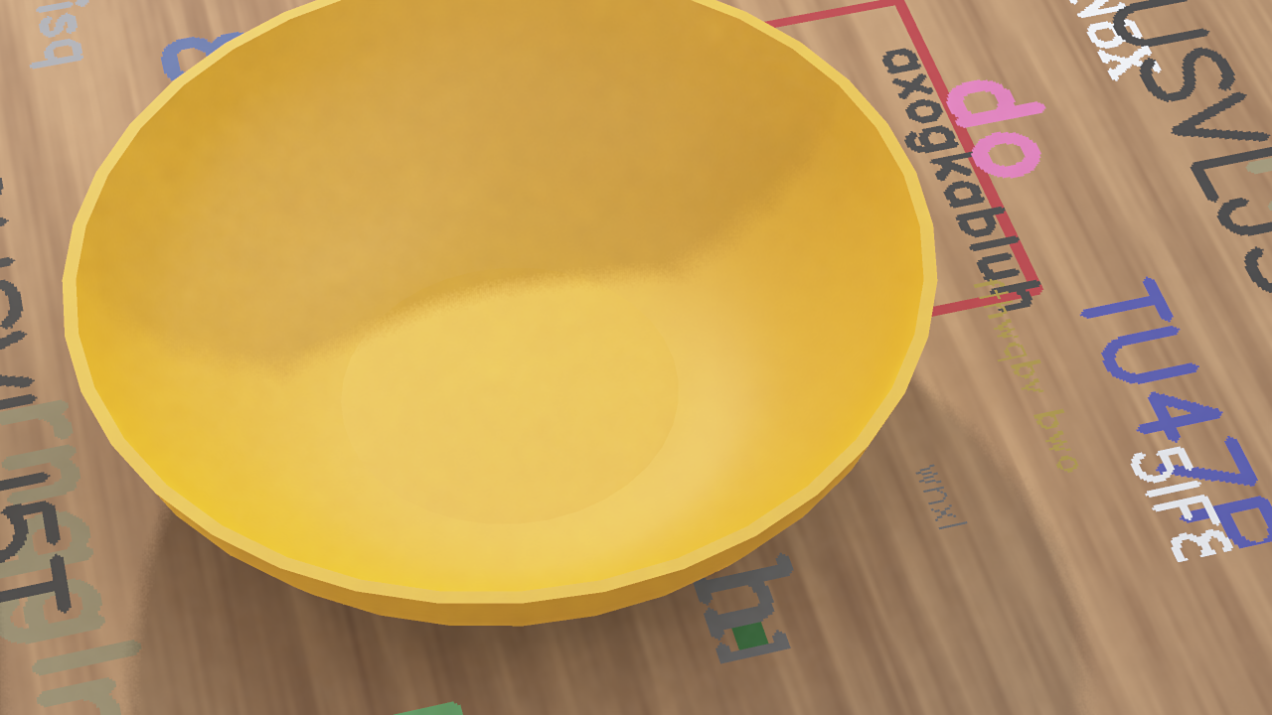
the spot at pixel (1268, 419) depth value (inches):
26.6
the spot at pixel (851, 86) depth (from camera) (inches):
26.6
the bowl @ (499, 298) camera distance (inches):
27.4
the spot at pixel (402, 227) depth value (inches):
27.9
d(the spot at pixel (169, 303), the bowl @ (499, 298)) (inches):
3.2
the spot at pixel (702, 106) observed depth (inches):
27.7
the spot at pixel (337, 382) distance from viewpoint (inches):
26.8
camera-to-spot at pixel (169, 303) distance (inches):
26.4
